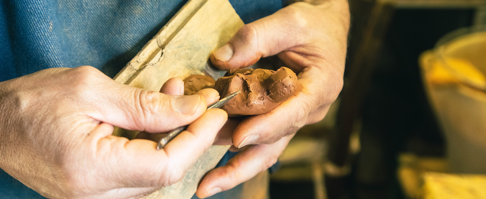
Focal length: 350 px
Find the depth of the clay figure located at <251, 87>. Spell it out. two hundred twenty-five millimetres
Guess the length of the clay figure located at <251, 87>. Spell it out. seventy-two millimetres
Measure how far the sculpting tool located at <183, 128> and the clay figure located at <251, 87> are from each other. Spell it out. fifty-two millimetres
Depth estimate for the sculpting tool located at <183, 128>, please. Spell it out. two hundred two millimetres
